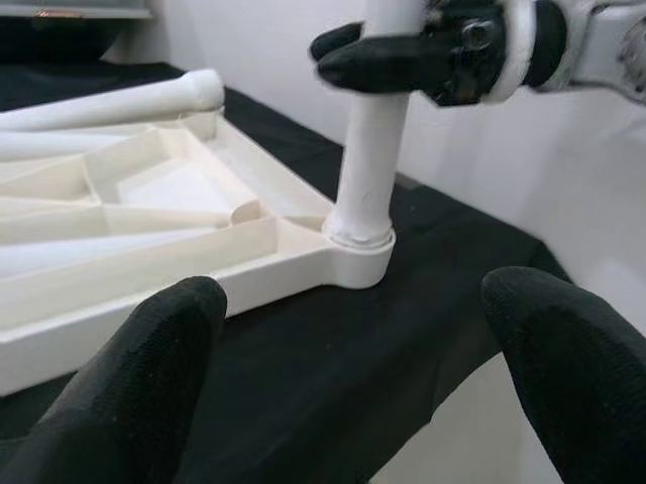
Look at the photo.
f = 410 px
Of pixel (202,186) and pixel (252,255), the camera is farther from pixel (202,186).
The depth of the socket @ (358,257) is 31.0 cm.
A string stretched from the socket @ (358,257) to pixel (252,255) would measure 9.0 cm.
